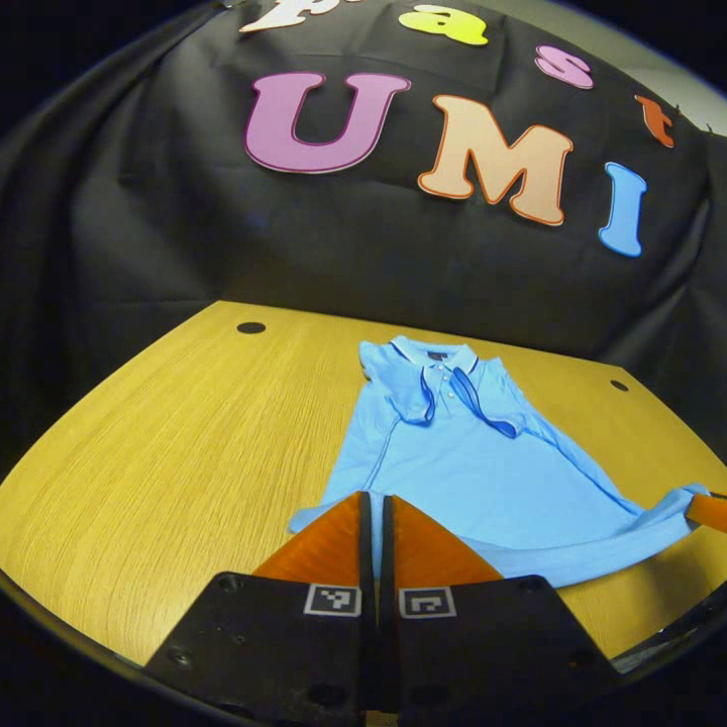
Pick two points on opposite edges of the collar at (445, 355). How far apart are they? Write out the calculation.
True span ≈ 14.8 cm
Opposite edges: (394, 348), (477, 360)
Span in pixels = √((477 - 394)² + (360 - 348)²) = 84 px
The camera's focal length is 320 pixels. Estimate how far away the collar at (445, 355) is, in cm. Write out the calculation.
Depth = focal length · true span / span in pixels = 320 · 14.8 / 84 = 56.4 cm
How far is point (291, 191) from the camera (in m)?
0.514
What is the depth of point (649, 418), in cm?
46.7
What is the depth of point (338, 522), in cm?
11.8
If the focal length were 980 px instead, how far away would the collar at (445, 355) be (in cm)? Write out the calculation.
Depth = focal length · true span / span in pixels = 980 · 14.8 / 84 = 172.7 cm
